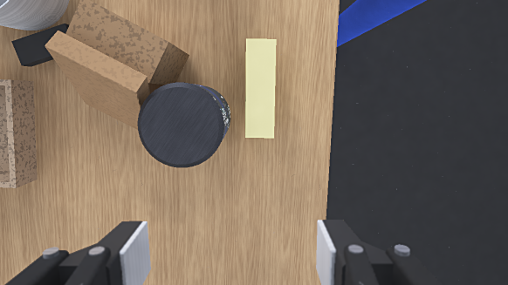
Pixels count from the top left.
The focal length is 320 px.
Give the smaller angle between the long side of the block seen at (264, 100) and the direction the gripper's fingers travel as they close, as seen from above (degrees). ~89°
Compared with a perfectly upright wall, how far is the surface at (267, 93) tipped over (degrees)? ~90°
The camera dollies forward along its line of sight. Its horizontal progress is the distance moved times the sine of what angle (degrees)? ~9°
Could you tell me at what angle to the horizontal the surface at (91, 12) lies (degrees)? ~0°
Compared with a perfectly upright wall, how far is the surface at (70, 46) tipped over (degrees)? ~63°
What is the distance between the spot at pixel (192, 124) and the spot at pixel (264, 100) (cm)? ~9 cm
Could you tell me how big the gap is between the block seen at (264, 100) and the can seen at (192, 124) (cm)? ~2 cm
